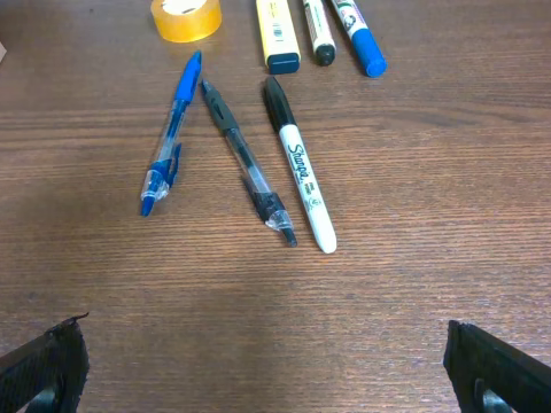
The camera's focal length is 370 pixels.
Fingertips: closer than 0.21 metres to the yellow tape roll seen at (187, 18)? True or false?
False.
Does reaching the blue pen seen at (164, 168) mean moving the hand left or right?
Left.
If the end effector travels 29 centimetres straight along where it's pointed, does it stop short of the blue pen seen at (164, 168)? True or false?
False.
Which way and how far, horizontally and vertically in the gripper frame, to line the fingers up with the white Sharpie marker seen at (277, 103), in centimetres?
Right by 0.4 centimetres; up by 3.0 centimetres.
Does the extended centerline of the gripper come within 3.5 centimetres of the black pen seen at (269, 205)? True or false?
True.
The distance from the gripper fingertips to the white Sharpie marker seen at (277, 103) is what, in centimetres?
18.2 centimetres.
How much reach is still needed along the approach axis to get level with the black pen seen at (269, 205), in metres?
0.120 metres.
